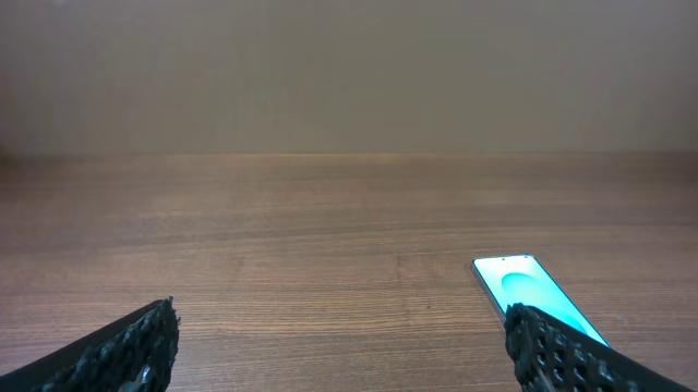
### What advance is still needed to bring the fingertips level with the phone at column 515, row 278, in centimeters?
20.7 centimeters

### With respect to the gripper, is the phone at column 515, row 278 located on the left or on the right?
right

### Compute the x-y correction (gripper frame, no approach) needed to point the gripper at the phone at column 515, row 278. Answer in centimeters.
right: 16.4 centimeters and down: 15.3 centimeters

